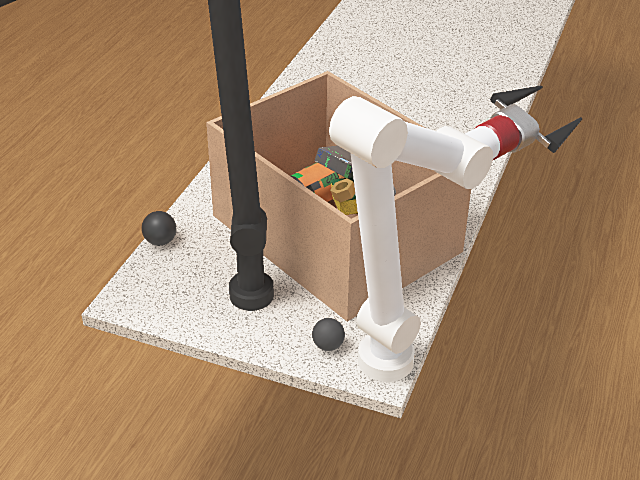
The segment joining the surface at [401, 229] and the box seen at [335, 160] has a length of 0.21 metres.
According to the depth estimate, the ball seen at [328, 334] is 1.68 metres from the camera.
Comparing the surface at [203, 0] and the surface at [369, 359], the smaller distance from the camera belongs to the surface at [369, 359].
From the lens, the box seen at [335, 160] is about 1.86 metres away.
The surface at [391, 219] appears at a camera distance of 1.44 metres.
